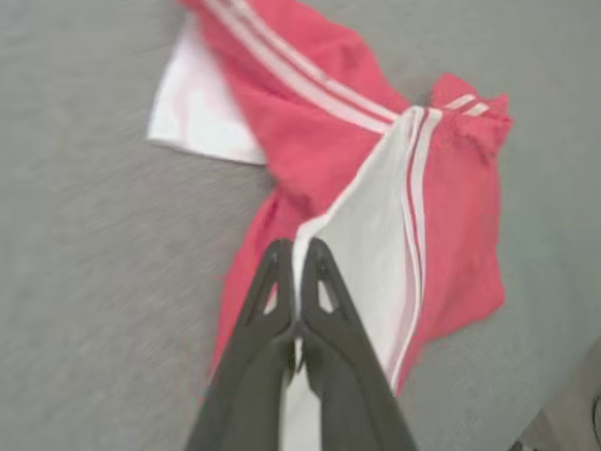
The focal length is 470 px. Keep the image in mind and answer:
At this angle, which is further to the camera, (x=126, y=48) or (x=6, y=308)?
(x=126, y=48)

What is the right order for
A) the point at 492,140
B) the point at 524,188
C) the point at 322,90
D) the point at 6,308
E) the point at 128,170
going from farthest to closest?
the point at 524,188, the point at 492,140, the point at 322,90, the point at 128,170, the point at 6,308

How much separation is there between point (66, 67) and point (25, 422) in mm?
170

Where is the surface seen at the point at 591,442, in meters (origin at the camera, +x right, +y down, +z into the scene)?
(0.558, 0.419, 0.893)

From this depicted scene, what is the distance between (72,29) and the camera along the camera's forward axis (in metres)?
0.24

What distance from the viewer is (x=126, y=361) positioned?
0.21 metres

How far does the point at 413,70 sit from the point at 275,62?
0.14 m

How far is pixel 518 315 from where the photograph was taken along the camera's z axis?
13.89 inches

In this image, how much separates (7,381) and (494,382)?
29.5cm

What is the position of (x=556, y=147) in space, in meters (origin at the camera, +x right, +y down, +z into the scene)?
(0.238, -0.073, 0.430)

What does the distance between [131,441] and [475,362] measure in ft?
0.74

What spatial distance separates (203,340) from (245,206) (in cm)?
7.4

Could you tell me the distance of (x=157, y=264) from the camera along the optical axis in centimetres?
22.9

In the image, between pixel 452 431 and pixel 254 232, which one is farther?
pixel 452 431

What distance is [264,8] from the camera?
0.891 ft

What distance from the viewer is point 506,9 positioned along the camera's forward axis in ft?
1.50

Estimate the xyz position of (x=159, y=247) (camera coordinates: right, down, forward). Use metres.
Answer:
(-0.070, 0.011, 0.231)

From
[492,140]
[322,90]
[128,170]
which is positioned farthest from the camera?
[492,140]

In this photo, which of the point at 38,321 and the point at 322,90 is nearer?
the point at 38,321

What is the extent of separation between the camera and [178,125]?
0.819 ft

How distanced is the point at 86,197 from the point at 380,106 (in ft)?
0.59

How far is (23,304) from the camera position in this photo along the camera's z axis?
0.20 m

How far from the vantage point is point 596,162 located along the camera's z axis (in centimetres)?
46.1
